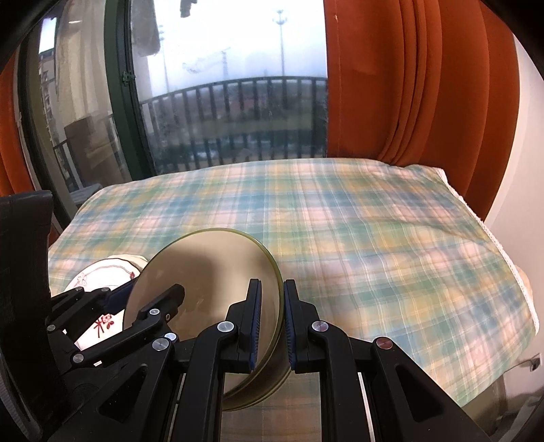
Prompt: Which is nearest the camera out of point (x=273, y=207) and point (x=423, y=309)?
Response: point (x=423, y=309)

Prompt: Which is nearest the camera out of point (x=205, y=278) and point (x=178, y=169)?
Response: point (x=205, y=278)

Prompt: Which is nearest the camera out of point (x=400, y=329) and point (x=199, y=128)?
Response: point (x=400, y=329)

Prompt: Depth reading at point (x=231, y=100)? (in millimeters) Roughly is fine. Just the number.
Response: 578

Prompt: How distant is point (x=231, y=100) from point (x=178, y=169)? (in millimeters) Roughly is fine. Just the number.
Response: 342

Prompt: In the actual world, point (x=400, y=329) is how far from point (x=199, y=128)? (in millimeters) Roughly is fine. Just the number.
Response: 770

